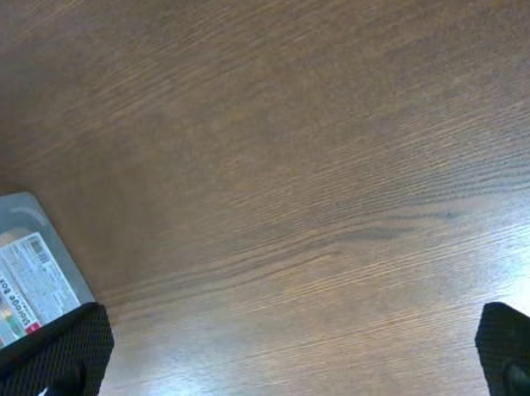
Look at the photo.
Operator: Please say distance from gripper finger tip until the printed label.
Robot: 31.3 centimeters
